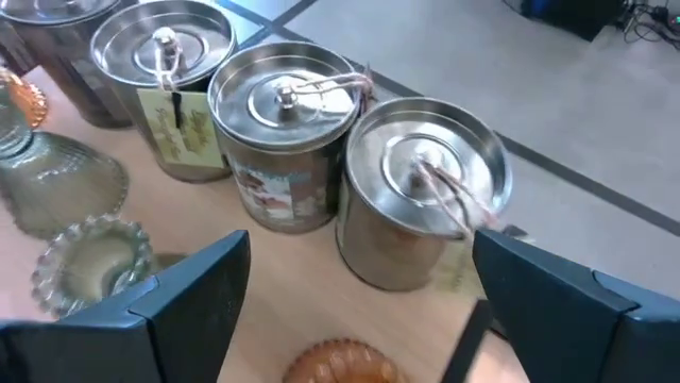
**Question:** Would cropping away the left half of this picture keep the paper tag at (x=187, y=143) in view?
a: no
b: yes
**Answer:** a

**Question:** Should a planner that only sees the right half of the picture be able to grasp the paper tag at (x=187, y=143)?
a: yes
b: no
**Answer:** b

